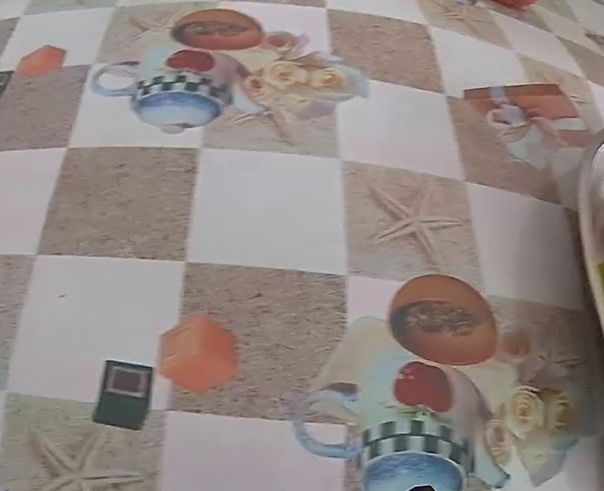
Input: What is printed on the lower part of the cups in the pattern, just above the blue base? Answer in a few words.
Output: A dark and white checkered band
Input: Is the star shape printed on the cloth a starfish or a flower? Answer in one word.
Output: Starfish
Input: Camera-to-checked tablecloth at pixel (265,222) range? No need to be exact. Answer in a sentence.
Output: The distance from the camera to the checked tablecloth at pixel (265,222) is 20 cm.
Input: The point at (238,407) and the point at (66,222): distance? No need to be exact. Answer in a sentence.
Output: The segment joining the point at (238,407) and the point at (66,222) has a length of 11 cm.
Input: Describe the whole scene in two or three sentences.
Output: The photo looks down at a surface covered by a cloth with white and brown speckled squares. Printed on it are cups, cream roses, starfish, and orange and dark green box-like shapes. Part of a pale, curved-edged object shows at the right edge, and the rest of the cloth looks mostly clear.
